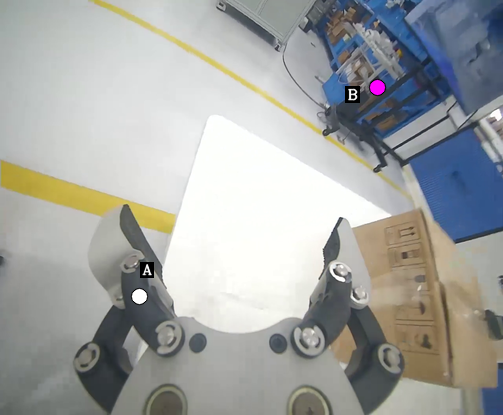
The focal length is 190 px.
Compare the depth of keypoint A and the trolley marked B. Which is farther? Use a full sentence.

In this photo, of keypoint A and the trolley marked B, the more distant one is the trolley marked B.

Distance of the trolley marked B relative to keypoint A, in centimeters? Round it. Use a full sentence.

Between keypoint A and the trolley marked B, the distance is 317 cm.

